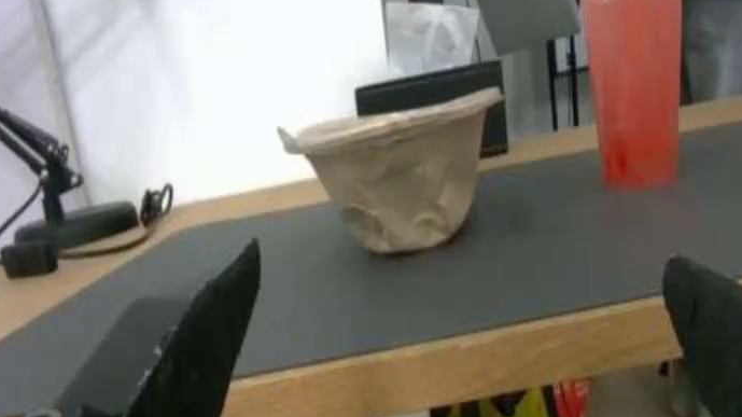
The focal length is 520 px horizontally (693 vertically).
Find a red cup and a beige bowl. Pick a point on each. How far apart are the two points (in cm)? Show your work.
Red cup: pixel (630, 25), depth ≈ 37.0 cm
Beige bowl: pixel (401, 170), depth ≈ 30.7 cm
Offset in the image plane ≈ 18.3 cm
Depth offset = 37.0 − 30.7 = 6.3 cm
Distance = √(offset in the image plane² + depth offset²) = √(18.3² + 6.3²) = 19.4 cm
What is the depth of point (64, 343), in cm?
31.5
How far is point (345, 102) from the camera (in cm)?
85.6
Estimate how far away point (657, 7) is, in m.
0.366
